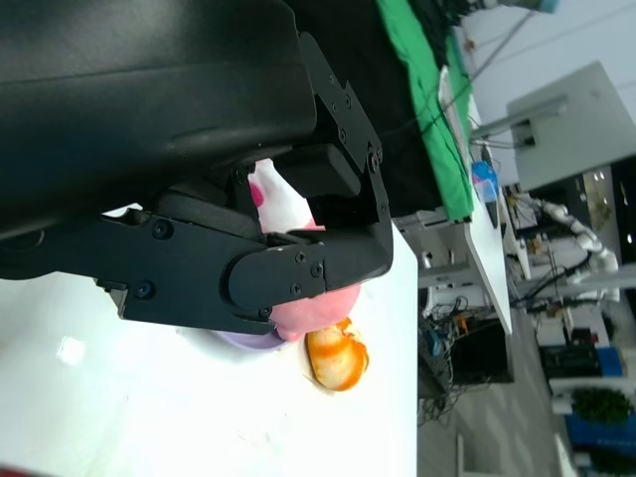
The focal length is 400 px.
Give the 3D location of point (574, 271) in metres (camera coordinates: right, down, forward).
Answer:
(1.595, 0.211, 2.479)

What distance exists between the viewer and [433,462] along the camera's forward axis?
101.09 inches

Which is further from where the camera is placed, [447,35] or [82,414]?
[447,35]

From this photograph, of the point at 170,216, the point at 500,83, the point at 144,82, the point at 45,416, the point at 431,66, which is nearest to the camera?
the point at 144,82

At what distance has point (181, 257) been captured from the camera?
0.294 feet

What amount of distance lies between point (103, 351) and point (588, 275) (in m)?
2.776

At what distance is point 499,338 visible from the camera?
2931mm

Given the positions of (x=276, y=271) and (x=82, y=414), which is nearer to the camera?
(x=276, y=271)

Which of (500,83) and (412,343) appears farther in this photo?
(500,83)

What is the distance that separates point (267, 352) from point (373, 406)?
10.63 inches

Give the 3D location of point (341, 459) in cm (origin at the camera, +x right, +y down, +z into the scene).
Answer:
(2.3, 28.0, 49.5)

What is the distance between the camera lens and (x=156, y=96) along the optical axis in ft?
0.202

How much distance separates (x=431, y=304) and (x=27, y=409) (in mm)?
2898

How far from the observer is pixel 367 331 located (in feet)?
2.088

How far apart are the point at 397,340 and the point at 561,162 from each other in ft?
3.825

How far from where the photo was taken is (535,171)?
1531mm

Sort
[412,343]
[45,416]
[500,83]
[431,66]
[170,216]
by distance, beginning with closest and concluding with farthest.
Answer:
1. [170,216]
2. [45,416]
3. [412,343]
4. [431,66]
5. [500,83]

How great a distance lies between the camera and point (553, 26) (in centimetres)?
185.9

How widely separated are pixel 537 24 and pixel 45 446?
2.335m

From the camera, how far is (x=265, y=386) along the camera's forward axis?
1.344 feet

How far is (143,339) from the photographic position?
0.304m

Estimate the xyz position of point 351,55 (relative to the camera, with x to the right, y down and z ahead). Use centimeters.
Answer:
(6.5, -42.6, 91.1)

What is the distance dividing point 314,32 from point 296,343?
72.4 cm
